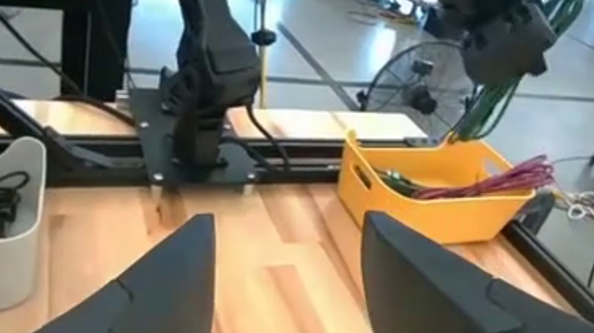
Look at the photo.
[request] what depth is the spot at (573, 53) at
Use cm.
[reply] 481.2 centimetres
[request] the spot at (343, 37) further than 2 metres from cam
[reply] Yes
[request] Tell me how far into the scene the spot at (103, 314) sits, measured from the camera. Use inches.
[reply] 2.4 inches
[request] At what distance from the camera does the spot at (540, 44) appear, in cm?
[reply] 37.0 centimetres
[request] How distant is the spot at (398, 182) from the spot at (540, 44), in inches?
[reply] 11.4 inches
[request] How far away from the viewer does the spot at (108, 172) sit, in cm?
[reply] 53.5 centimetres
